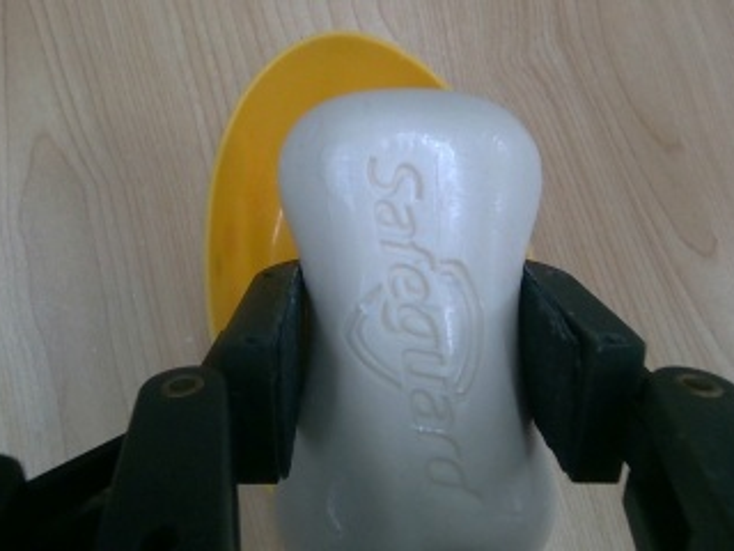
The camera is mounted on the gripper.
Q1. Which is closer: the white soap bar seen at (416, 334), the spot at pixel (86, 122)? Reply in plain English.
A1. Depth-wise, of the white soap bar seen at (416, 334) and the spot at pixel (86, 122), the nearer is the white soap bar seen at (416, 334).

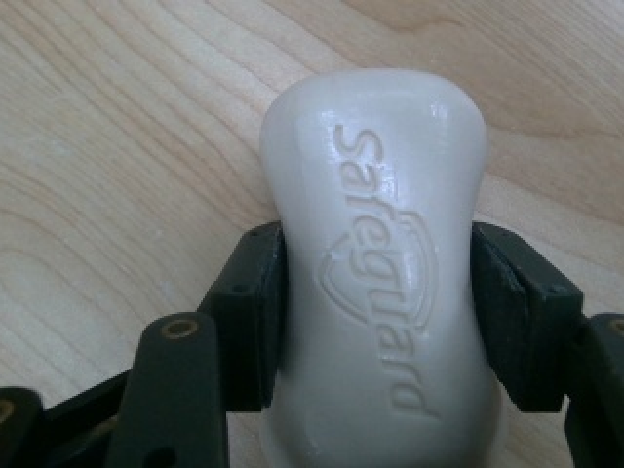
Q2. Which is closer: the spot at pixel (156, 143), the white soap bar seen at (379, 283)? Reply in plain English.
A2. Depth-wise, of the spot at pixel (156, 143) and the white soap bar seen at (379, 283), the nearer is the white soap bar seen at (379, 283).

